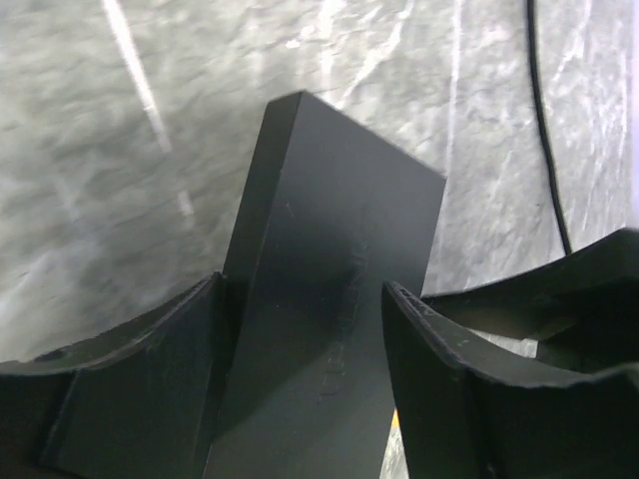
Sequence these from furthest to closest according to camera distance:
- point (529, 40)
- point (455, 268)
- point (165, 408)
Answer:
point (529, 40)
point (455, 268)
point (165, 408)

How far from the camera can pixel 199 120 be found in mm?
146

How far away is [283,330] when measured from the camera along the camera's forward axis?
14.0cm

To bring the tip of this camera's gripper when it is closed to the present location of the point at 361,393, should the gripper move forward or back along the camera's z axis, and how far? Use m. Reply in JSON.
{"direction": "forward", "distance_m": 0.021}

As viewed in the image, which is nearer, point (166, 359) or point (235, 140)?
point (166, 359)

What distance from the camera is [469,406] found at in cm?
6.4

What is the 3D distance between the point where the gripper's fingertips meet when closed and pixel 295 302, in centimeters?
1.0

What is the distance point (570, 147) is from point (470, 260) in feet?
0.67

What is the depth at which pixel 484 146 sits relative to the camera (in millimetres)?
278

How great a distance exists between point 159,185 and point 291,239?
0.170 feet

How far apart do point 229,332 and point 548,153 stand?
1.110 feet

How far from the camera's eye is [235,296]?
132mm

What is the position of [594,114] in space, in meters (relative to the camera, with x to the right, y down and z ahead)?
(0.298, -0.138, 0.416)

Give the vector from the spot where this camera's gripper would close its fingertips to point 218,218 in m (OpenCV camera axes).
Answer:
(-0.034, -0.027, 0.006)

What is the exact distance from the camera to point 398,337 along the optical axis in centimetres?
11.9

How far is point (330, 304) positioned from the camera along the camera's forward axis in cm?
15.4

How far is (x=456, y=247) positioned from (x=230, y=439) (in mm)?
194

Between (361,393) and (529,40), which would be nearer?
(361,393)

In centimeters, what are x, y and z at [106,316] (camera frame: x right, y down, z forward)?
(-7.2, 2.6, 13.3)

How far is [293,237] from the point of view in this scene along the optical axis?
0.442 feet

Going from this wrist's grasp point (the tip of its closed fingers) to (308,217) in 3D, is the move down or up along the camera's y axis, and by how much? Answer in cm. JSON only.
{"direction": "up", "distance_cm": 2.6}

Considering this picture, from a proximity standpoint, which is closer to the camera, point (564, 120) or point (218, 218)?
point (218, 218)

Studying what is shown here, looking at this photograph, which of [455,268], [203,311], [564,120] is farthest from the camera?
[564,120]

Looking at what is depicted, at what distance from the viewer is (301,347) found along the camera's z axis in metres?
0.15

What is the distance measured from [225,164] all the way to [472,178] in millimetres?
186

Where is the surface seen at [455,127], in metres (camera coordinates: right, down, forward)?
(0.089, -0.075, 0.253)

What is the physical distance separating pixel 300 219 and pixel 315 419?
8.3cm
